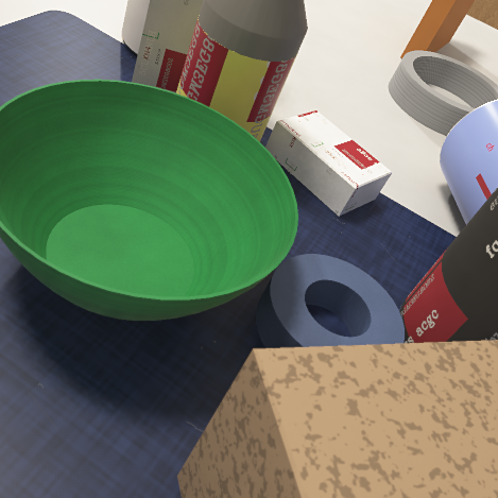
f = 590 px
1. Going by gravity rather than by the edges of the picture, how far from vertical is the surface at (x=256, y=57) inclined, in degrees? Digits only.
1
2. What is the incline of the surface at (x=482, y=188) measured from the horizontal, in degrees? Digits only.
85
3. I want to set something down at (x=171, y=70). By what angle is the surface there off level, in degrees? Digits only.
90
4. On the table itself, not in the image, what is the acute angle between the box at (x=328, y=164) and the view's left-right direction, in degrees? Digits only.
47
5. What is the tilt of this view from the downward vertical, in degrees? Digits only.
49
